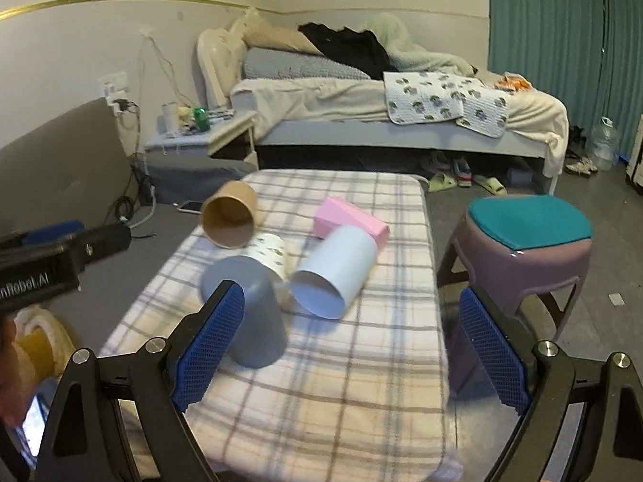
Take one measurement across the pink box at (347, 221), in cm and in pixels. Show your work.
Physical size ~ 10.6 cm
Opposite edges: (314, 214), (389, 230)
Apparent size = sqrt((389 - 314)**2 + (230 - 214)**2) = 77 px
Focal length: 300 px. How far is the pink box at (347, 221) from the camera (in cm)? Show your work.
Depth = focal length * physical size / apparent size = 300 * 10.6 / 77 = 41.3 cm
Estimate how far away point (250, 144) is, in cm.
153.8
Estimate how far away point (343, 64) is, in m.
1.579
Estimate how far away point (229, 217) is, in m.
0.488
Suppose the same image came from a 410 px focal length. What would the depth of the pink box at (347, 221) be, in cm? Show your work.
Depth = focal length * physical size / apparent size = 410 * 10.6 / 77 = 56.4 cm
